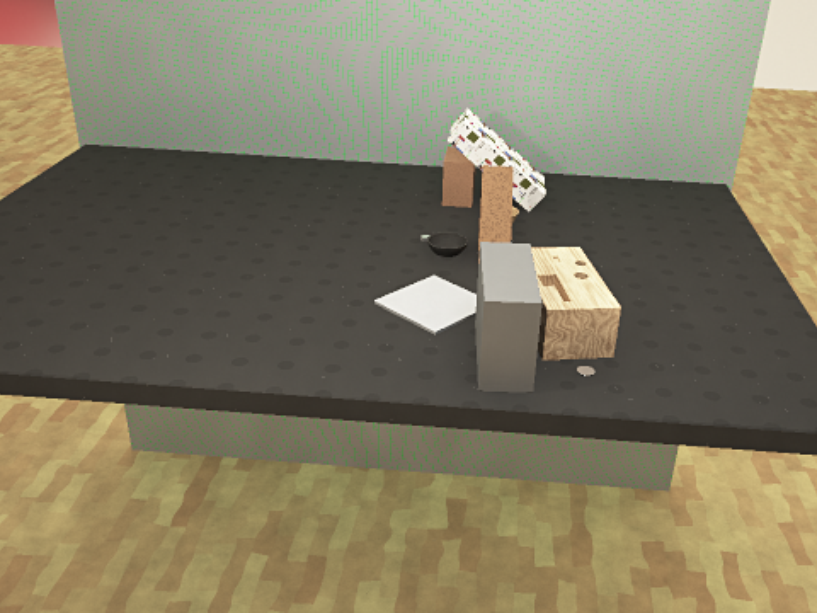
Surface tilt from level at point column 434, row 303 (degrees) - 0 degrees
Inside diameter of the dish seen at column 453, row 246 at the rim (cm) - 5 cm
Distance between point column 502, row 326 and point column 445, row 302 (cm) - 21 cm
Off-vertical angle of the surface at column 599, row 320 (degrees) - 0 degrees
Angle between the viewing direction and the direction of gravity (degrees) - 62 degrees
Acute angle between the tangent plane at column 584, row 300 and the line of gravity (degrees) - 88 degrees
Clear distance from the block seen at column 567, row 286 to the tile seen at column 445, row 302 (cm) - 3 cm
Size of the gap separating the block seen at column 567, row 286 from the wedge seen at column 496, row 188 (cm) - 7 cm
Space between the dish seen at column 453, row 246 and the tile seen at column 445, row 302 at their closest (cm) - 6 cm
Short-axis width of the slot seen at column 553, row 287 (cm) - 2 cm
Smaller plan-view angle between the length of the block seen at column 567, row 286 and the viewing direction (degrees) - 6 degrees
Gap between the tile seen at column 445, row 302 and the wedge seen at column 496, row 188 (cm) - 6 cm
